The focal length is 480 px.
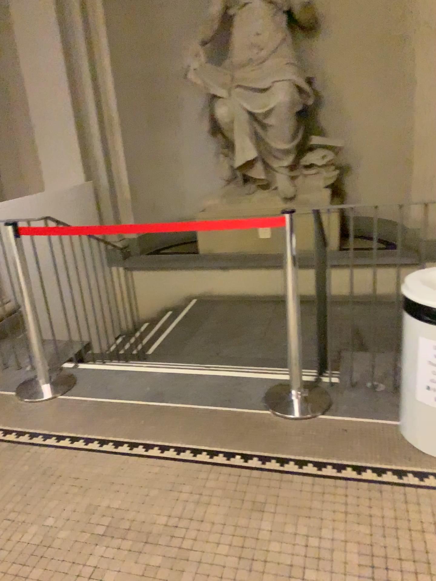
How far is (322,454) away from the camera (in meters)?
2.10

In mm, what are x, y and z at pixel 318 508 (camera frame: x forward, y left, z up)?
(1824, -385, -856)

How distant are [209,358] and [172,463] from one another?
1.98m

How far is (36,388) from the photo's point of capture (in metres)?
2.89

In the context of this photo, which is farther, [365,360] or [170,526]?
[365,360]

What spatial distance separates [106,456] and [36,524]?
0.44 meters

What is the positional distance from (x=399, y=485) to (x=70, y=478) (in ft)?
4.56

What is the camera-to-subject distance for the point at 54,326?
4836 millimetres

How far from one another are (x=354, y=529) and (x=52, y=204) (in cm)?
414

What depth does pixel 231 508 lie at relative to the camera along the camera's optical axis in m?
1.86

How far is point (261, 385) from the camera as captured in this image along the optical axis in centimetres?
276

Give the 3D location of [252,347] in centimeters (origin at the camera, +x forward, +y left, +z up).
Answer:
(430, -32, -57)

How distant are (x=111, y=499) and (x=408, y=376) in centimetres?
134

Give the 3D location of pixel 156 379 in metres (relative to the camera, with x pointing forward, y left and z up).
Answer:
(2.89, 0.36, -0.57)

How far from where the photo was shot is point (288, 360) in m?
2.50

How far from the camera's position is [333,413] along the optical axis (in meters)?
2.40

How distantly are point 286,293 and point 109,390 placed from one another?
4.07ft

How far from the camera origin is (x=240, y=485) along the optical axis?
1976 mm

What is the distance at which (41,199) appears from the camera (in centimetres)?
469
